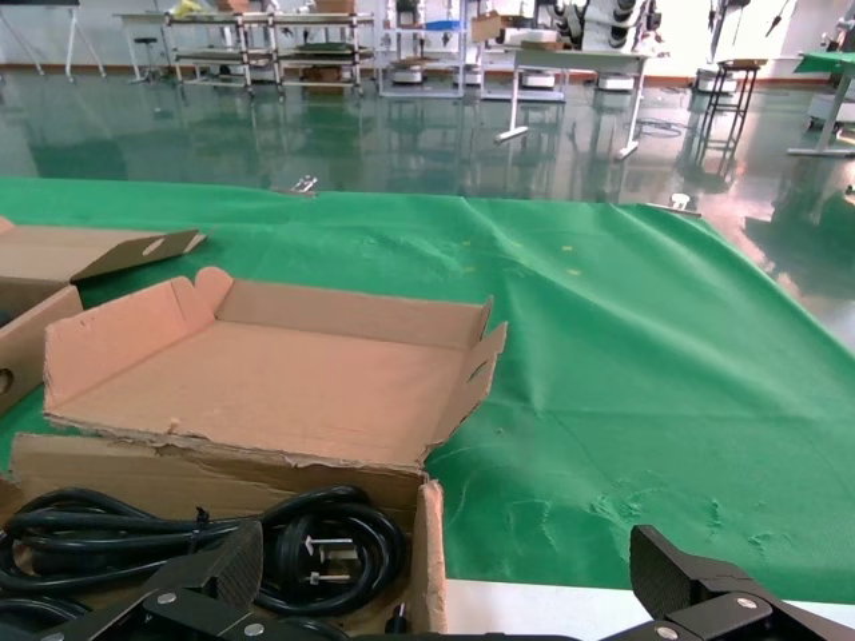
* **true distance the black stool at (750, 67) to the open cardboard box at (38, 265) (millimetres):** 4464
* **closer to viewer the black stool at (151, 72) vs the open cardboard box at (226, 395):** open cardboard box
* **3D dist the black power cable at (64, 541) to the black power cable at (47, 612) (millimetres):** 28
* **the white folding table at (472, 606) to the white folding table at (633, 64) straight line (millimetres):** 3073
